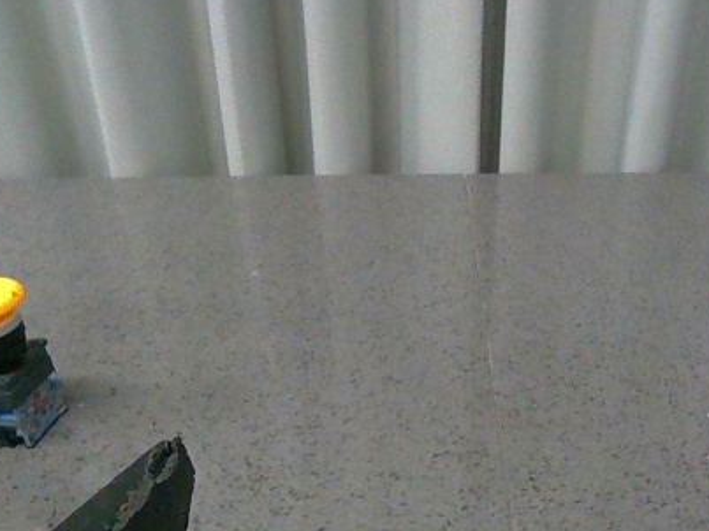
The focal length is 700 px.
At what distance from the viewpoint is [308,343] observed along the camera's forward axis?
41.4 centimetres

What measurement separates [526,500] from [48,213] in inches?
18.75

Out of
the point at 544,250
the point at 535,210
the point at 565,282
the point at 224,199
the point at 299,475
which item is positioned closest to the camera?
the point at 299,475

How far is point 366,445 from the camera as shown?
33.3 cm

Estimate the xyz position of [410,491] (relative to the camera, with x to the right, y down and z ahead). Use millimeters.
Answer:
(25, 100, 305)

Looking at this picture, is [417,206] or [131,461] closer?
[131,461]

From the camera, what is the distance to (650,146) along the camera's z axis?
2.138 ft

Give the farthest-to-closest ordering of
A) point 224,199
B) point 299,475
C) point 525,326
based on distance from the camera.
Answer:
point 224,199
point 525,326
point 299,475

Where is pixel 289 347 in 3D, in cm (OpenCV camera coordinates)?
(-3.8, 4.8, 41.1)

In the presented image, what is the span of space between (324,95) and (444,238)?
0.206 meters

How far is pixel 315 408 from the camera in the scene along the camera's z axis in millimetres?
360

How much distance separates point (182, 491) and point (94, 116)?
666 mm

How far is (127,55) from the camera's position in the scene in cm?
65.8

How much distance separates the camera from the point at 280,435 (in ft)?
1.127

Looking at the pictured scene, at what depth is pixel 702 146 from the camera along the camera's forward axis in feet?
2.198

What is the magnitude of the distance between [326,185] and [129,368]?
11.42 inches

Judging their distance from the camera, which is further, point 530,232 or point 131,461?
point 530,232

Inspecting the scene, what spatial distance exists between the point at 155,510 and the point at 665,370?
350 millimetres

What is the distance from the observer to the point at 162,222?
58.3 cm

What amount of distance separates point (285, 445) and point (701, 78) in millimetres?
536

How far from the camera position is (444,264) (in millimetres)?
497

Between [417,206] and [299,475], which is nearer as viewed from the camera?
[299,475]

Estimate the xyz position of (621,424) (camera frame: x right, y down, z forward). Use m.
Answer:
(0.133, 0.079, 0.336)
